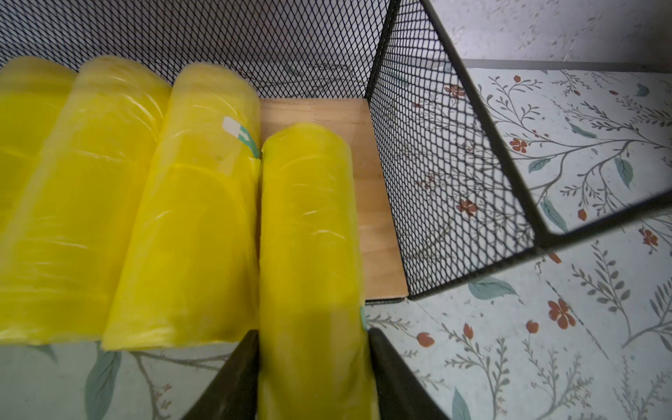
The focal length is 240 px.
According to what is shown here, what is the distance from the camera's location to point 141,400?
0.113 metres

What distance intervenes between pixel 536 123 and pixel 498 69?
0.073 metres

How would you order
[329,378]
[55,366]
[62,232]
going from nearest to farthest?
[329,378]
[62,232]
[55,366]

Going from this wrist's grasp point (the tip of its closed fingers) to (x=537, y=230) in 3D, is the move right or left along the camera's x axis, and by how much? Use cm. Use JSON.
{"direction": "right", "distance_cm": 5.8}

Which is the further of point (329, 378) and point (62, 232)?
point (62, 232)

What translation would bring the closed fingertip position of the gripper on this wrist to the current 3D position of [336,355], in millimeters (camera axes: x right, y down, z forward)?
(5, -7, -21)

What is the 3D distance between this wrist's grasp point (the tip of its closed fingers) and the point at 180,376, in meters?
0.079

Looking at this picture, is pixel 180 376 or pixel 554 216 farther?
pixel 554 216

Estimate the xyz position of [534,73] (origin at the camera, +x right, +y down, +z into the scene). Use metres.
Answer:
(0.221, -0.129, 0.240)

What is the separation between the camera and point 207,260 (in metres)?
0.090

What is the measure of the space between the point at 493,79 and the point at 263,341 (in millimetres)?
294

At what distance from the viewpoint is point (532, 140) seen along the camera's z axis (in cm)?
19.9

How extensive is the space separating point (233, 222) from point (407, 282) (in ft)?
0.350

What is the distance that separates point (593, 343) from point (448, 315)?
3.26 inches

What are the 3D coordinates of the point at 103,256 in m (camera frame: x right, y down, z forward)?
(-0.089, 0.019, 0.096)

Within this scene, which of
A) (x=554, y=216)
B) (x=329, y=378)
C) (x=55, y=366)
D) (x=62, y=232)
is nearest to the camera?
(x=329, y=378)

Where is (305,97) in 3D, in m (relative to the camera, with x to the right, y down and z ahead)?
(-0.013, -0.094, 0.213)

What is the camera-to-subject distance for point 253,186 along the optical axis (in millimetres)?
114

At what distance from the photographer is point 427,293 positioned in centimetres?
13.6

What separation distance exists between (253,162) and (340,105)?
103 mm

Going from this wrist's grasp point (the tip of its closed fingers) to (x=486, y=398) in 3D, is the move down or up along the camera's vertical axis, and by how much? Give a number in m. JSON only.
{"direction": "down", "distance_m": 0.042}

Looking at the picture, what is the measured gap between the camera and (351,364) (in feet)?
0.246

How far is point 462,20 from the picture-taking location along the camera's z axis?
0.832 feet

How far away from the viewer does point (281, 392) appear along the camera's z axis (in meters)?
0.072

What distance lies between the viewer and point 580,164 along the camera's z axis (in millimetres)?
190

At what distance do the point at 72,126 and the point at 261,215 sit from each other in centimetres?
10.0

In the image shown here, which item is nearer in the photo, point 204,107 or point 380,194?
point 204,107
